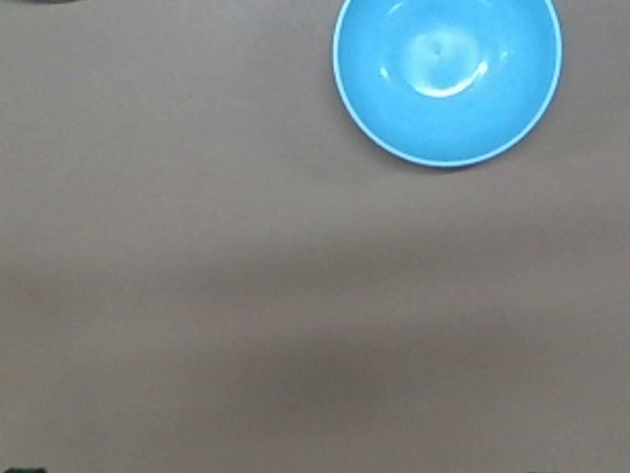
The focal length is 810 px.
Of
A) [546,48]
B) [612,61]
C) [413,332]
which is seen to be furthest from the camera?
[413,332]

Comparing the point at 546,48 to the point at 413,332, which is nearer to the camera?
the point at 546,48

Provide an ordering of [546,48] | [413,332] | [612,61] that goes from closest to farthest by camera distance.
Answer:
1. [546,48]
2. [612,61]
3. [413,332]

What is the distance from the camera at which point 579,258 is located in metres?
0.536

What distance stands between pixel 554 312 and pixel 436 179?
4.80 inches

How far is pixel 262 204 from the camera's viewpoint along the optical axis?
0.542 metres

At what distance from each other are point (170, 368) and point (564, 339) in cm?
27.2

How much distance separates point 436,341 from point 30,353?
283 millimetres

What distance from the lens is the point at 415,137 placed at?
506 mm

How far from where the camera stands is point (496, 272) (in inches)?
21.33

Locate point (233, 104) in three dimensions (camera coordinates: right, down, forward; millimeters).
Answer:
(-54, -87, 530)

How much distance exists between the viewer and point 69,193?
21.56 inches

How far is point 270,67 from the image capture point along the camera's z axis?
52.4 centimetres

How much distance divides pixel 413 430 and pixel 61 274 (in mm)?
266

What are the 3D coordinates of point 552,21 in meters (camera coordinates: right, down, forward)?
(0.140, -0.126, 0.462)

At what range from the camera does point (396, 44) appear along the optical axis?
19.82 inches

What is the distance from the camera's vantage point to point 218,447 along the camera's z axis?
57.8cm

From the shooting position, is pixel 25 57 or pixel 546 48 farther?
pixel 25 57

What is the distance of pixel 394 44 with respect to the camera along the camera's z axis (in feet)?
1.651

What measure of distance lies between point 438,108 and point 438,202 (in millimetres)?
64

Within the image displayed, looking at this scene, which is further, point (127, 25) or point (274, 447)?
point (274, 447)

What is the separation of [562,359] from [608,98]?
0.589 feet

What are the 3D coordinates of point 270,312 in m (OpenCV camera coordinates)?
(-0.030, 0.051, 0.556)
